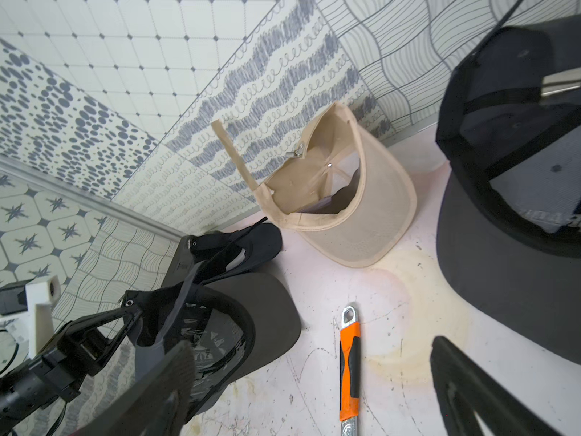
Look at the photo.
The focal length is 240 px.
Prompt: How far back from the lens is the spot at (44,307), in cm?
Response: About 33.8 cm.

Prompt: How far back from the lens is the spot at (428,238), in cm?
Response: About 30.8 cm.

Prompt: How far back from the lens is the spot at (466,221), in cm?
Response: About 25.1 cm.

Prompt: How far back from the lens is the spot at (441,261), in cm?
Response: About 26.6 cm.

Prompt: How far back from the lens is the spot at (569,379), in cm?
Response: About 18.2 cm.

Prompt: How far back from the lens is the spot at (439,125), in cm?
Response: About 28.0 cm.

